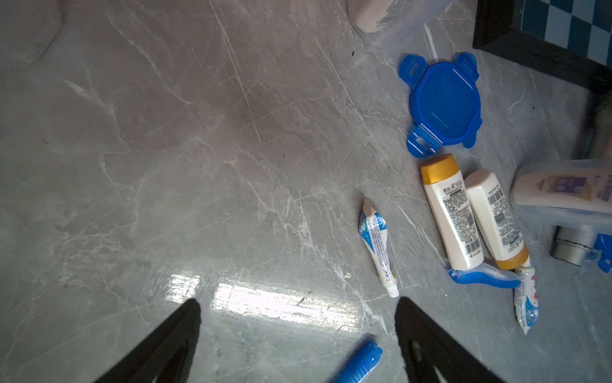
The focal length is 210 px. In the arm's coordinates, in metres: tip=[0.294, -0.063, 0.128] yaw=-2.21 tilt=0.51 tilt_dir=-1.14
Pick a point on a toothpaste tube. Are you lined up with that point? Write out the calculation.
Toothpaste tube: pixel (377, 245)
Going straight down, the gripper lands at: (268, 241)
Offset right in the image ≈ 0.106 m
Offset up in the image ≈ -0.007 m
Image right, in the arm's axes = (cos(yaw), sin(yaw)) = (cos(-2.21), sin(-2.21)) = (-0.597, -0.803)
Image up, in the arm's axes = (-sin(yaw), cos(yaw)) = (0.803, -0.597)
Move = offset right × image right + offset up × image up = 0.106 × (-0.597, -0.803) + (-0.007) × (0.803, -0.597) = (-0.069, -0.081) m
Target = tip + move = (0.294, -0.063) + (-0.069, -0.081) = (0.225, -0.144) m
Distance to move = √((-0.069)² + (-0.081)²) = 0.106 m
Lined up (within 0.02 m)? 0.106 ≥ 0.02, so no
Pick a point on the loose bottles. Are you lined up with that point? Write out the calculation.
Loose bottles: pixel (452, 212)
Going straight down, the gripper lands at: (268, 241)
Offset right in the image ≈ 0.190 m
Offset up in the image ≈ 0.022 m
Image right, in the arm's axes = (cos(yaw), sin(yaw)) = (cos(-2.21), sin(-2.21)) = (-0.597, -0.803)
Image up, in the arm's axes = (-sin(yaw), cos(yaw)) = (0.803, -0.597)
Move = offset right × image right + offset up × image up = 0.190 × (-0.597, -0.803) + 0.022 × (0.803, -0.597) = (-0.096, -0.166) m
Target = tip + move = (0.294, -0.063) + (-0.096, -0.166) = (0.198, -0.229) m
Distance to move = √((-0.096)² + (-0.166)²) = 0.192 m
Lined up (within 0.02 m)? 0.192 ≥ 0.02, so no
